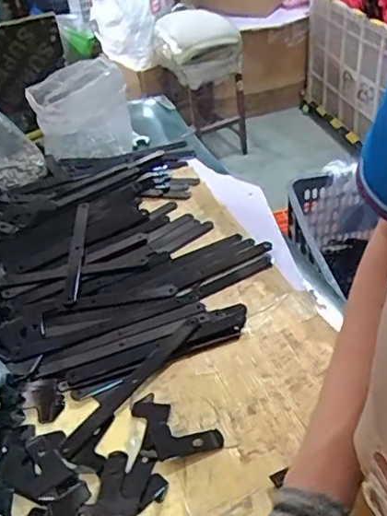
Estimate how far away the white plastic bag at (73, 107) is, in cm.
93.3
